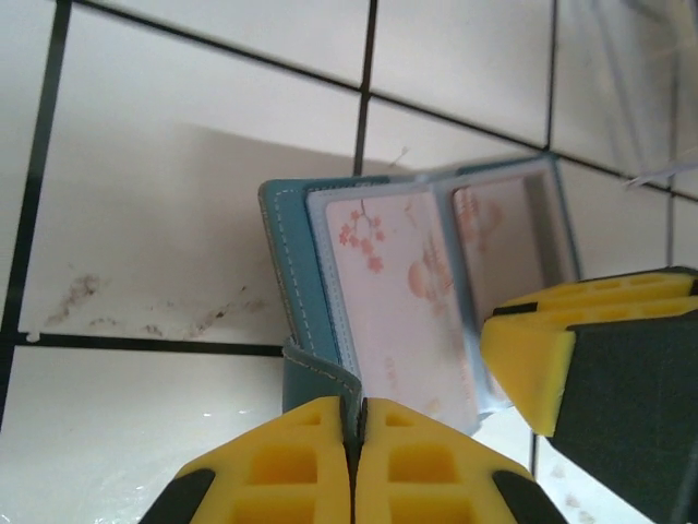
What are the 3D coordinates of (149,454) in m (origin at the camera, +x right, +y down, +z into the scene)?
(-0.060, 0.057, 0.129)

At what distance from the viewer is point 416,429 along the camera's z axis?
0.249ft

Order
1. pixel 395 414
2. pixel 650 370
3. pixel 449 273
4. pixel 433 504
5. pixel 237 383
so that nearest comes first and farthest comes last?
1. pixel 433 504
2. pixel 395 414
3. pixel 650 370
4. pixel 237 383
5. pixel 449 273

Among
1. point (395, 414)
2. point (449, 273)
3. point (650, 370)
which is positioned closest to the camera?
point (395, 414)

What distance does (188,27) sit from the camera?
14.0 cm

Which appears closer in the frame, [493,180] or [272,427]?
[272,427]

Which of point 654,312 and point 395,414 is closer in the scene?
point 395,414

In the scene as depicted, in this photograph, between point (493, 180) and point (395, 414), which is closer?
point (395, 414)

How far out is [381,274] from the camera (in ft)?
0.466

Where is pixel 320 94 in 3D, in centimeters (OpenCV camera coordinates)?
(-1.0, -6.3, 15.9)

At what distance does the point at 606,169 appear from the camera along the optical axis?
0.738 feet

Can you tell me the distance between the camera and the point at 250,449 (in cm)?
7.0

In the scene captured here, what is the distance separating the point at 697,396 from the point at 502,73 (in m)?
0.153

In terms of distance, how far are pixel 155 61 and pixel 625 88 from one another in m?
0.237

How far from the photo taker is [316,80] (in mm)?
159

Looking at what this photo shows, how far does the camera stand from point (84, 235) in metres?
0.125

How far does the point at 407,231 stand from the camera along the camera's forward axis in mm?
152

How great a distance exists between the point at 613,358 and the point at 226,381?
11.3 cm

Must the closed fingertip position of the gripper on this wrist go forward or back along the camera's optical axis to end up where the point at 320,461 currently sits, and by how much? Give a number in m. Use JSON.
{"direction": "back", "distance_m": 0.026}

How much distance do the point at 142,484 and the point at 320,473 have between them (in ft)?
0.307

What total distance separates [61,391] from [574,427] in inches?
5.68

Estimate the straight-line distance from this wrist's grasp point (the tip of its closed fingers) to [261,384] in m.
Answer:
0.059

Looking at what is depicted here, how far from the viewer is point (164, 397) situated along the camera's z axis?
13.2 centimetres

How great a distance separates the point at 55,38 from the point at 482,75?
0.531 feet

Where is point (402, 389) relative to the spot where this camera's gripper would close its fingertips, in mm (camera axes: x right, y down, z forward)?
(17, 7, 48)

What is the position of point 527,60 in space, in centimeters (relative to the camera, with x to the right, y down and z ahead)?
(8.6, -9.7, 20.4)

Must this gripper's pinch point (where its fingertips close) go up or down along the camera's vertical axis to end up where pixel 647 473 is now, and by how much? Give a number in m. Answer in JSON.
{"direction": "down", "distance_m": 0.020}
